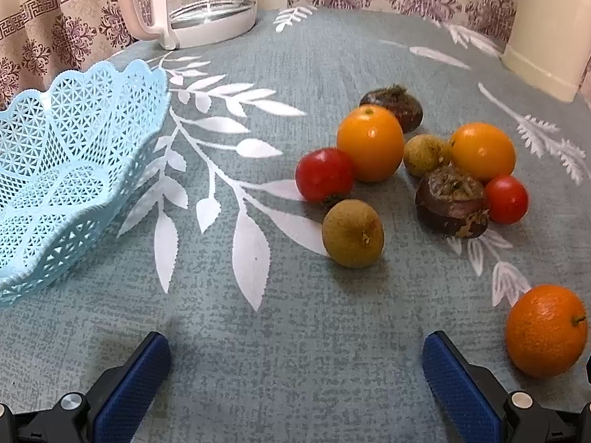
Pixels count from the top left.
Starting at the middle of the photo, does the path to the lattice basket seen at x=49, y=184 head towards or away from the left border? towards
If a pan meant to centre the lattice basket seen at x=49, y=184 went the wrong way, which edge of the view would the lattice basket seen at x=49, y=184 drift toward, left or right? left
